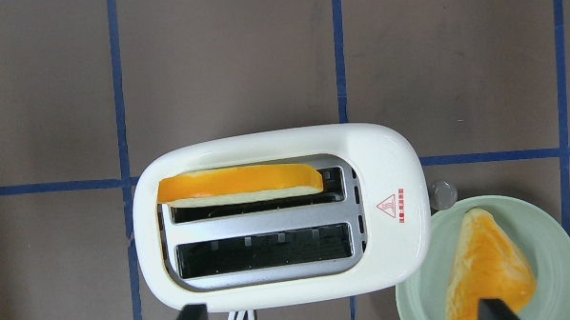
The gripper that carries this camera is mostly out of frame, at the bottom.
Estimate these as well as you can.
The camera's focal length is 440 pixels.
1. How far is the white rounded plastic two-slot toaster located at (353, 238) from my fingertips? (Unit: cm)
16.9 centimeters.
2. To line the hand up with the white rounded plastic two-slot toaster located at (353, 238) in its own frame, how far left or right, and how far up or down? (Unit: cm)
2.2 centimeters right and 2.6 centimeters down.
